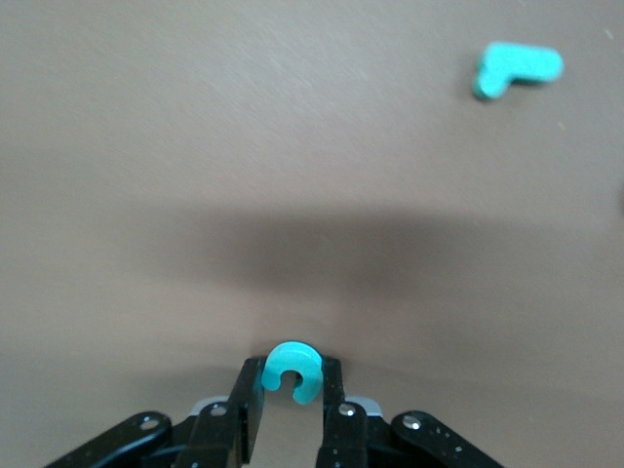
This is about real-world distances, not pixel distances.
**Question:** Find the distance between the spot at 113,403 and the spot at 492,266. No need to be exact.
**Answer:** They're about 172 millimeters apart.

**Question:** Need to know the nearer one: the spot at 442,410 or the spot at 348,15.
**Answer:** The spot at 348,15 is in front.

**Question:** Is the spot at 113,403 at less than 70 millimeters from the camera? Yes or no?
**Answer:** No

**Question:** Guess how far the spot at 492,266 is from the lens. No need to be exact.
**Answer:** Approximately 147 millimeters.

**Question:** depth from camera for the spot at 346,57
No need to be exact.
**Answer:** That's 133 millimeters.

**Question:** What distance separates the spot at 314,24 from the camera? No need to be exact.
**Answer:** I'd say 131 millimeters.

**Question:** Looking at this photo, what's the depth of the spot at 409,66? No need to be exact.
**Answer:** That's 133 millimeters.

